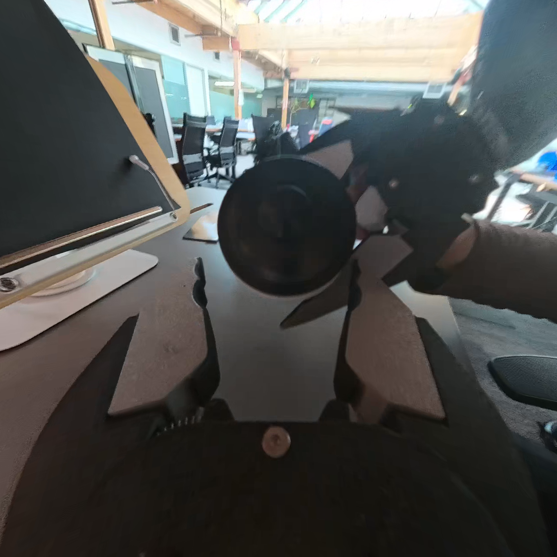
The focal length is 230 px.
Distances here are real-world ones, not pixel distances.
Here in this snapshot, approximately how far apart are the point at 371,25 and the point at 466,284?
7297mm

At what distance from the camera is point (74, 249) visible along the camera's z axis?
0.233 meters

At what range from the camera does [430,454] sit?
0.051 meters

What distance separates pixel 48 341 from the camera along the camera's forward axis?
251mm

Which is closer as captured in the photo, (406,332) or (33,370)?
(406,332)

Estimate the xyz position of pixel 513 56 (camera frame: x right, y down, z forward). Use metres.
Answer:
(0.071, -0.067, 0.071)

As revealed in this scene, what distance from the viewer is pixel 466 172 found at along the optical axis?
133 millimetres

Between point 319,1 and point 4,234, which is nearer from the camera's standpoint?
point 4,234

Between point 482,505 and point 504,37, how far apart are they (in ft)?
0.399

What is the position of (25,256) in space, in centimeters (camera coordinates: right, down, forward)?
(-22.0, -1.9, 20.3)

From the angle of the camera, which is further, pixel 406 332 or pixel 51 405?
pixel 51 405

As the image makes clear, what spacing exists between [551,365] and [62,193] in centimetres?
67.3

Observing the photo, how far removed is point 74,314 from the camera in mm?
286

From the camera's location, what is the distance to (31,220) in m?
0.215

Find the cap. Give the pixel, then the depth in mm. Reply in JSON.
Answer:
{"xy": [286, 226], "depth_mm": 103}

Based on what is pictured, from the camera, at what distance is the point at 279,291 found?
112 millimetres

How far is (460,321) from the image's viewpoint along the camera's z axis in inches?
59.10

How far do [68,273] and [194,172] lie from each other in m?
2.904
